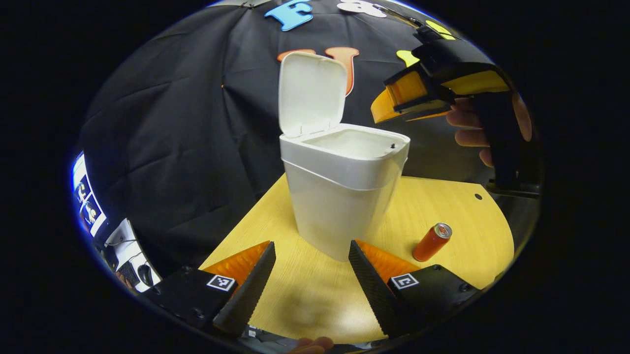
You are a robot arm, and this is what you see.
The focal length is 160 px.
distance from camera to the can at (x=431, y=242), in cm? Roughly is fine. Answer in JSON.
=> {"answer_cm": 25}
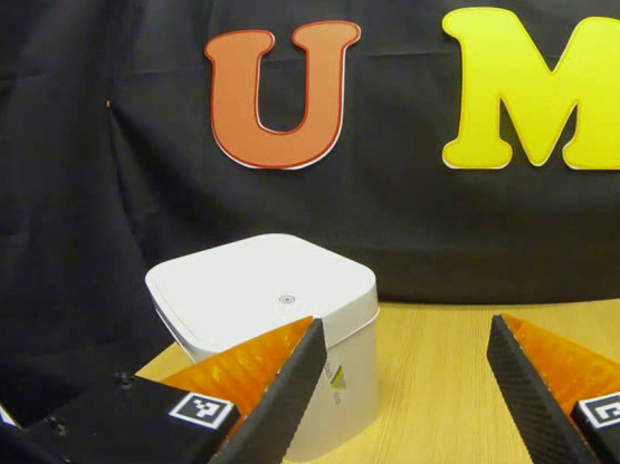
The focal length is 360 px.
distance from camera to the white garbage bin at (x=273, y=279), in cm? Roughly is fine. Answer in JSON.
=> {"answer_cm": 35}
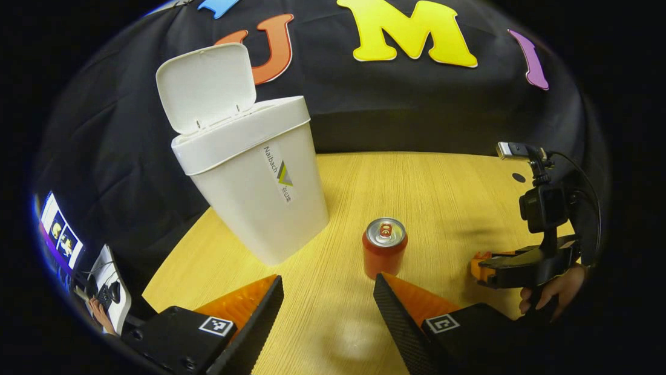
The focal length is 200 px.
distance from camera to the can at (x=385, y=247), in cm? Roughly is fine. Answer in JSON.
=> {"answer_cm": 23}
